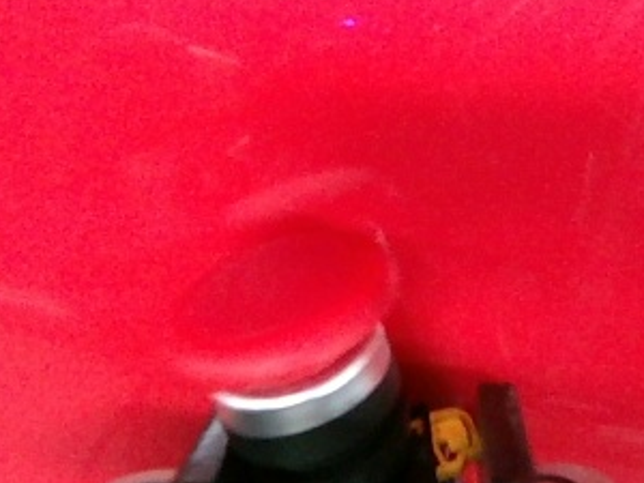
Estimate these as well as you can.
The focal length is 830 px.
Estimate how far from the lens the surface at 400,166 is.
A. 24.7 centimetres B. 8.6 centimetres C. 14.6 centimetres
C. 14.6 centimetres
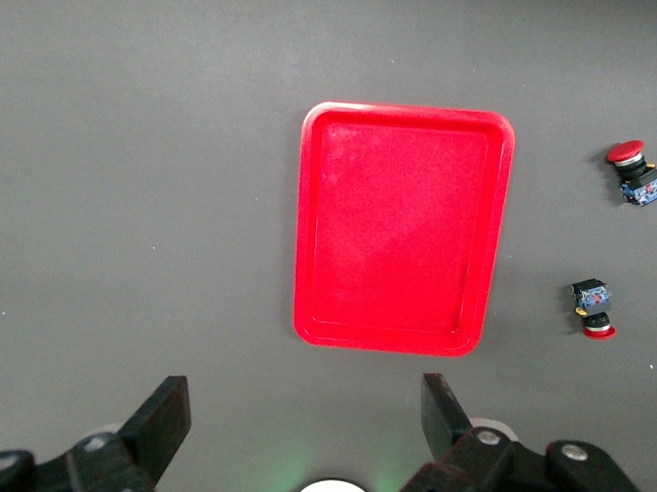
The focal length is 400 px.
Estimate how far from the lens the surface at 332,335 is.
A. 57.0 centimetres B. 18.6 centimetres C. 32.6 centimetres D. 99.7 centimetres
A. 57.0 centimetres
